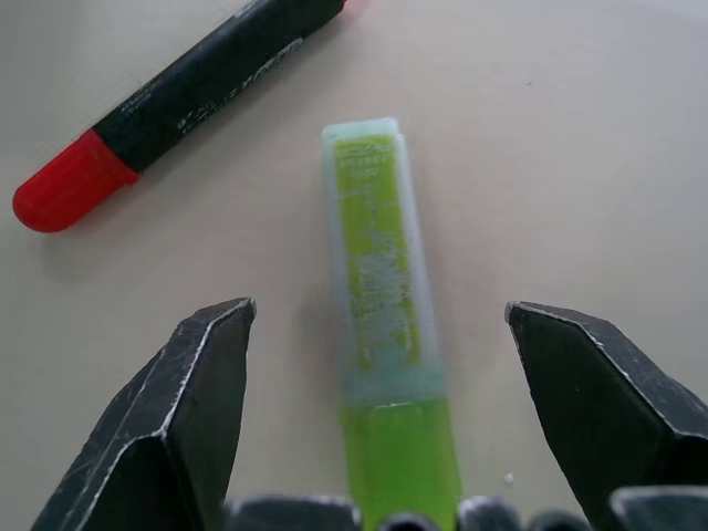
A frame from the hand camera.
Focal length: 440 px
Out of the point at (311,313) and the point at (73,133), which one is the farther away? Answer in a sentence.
The point at (73,133) sits farther back.
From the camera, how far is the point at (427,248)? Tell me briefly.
Roughly 124 millimetres.
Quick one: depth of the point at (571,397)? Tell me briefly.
76 millimetres from the camera.
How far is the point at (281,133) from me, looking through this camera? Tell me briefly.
About 137 millimetres from the camera.
